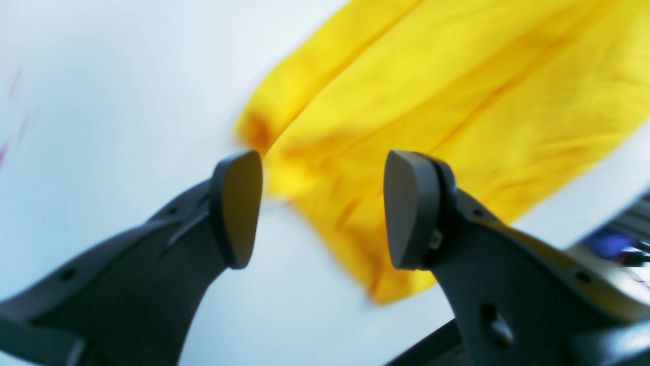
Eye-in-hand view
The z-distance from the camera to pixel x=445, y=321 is 24 centimeters.
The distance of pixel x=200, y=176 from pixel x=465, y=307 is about 22 centimeters.
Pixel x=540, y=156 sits 21 centimeters from the camera.
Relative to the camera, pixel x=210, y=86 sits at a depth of 22 centimeters.
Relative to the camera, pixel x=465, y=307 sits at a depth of 8 centimeters.
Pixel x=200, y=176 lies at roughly 24 centimeters from the camera.
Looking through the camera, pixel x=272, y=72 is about 21 centimeters away.
